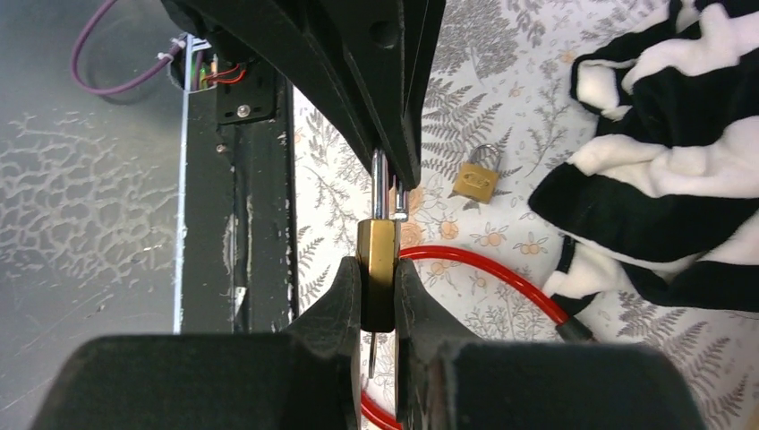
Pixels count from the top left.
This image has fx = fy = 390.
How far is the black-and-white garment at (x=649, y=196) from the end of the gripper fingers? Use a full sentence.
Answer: The straight-line distance between the gripper tips and the black-and-white garment is 24.9 cm.
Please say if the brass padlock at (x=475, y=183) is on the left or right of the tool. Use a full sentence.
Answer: Compared with the jaws, the brass padlock at (x=475, y=183) is off to the right.
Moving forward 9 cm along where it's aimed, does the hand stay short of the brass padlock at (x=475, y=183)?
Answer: Yep.
